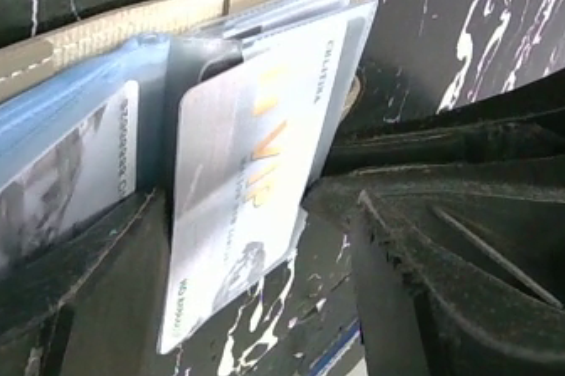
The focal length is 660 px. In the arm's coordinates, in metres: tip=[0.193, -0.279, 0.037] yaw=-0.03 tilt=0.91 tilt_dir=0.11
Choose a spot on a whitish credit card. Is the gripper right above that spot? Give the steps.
Whitish credit card: pixel (249, 121)
Going straight down, the gripper lands at: (227, 183)
Error right in the picture ≈ 0.009 m
Error up in the picture ≈ 0.013 m
Picture right, in the arm's axes = (cos(yaw), sin(yaw)) = (cos(-0.03), sin(-0.03)) = (1.000, -0.030)
Picture up, in the arm's axes = (-sin(yaw), cos(yaw)) = (0.030, 1.000)
Move = error right · picture right + error up · picture up = 0.009 · (1.000, -0.030) + 0.013 · (0.030, 1.000) = (0.009, 0.013) m
New position = tip + move = (0.193, -0.279) + (0.009, 0.013) = (0.202, -0.266) m
Length of the move = √(0.009² + 0.013²) = 0.016 m
Lined up (within 0.02 m)? 0.016 < 0.02, so yes
